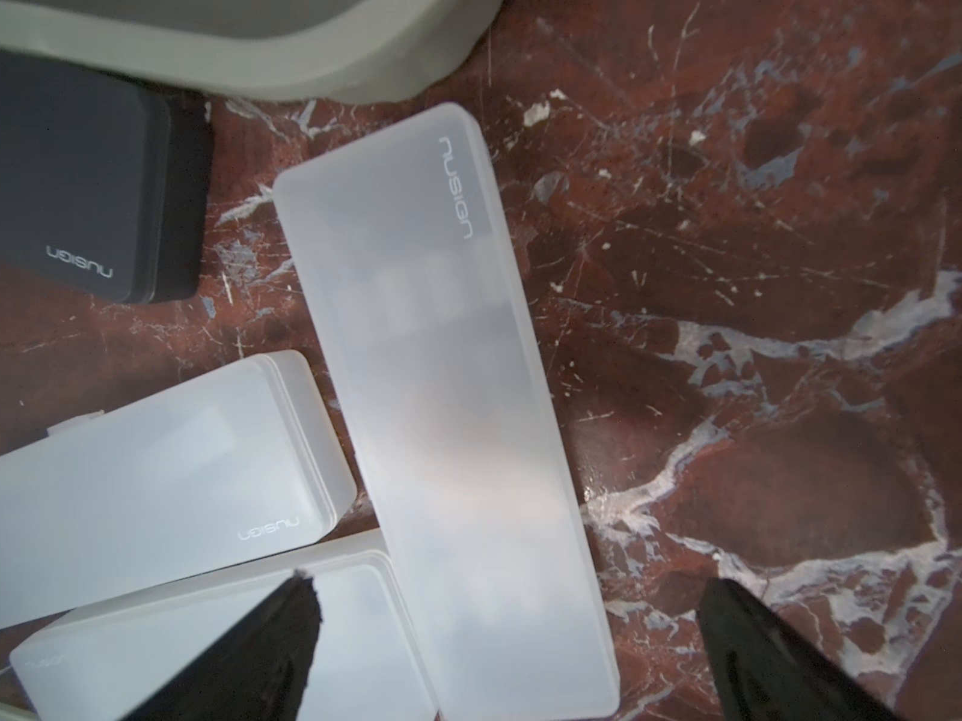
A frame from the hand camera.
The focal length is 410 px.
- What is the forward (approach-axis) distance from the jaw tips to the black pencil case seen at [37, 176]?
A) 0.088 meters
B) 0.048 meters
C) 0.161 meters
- A
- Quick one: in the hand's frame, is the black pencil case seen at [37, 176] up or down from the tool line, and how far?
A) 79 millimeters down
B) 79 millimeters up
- B
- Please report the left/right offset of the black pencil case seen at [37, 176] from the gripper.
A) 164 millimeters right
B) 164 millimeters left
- B
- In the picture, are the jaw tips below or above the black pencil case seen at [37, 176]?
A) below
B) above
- A
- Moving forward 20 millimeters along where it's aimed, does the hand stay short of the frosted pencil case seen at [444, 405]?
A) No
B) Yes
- B
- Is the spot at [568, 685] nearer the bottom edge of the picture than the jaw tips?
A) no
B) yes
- B
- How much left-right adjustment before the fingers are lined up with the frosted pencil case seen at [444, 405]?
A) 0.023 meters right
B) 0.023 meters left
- B
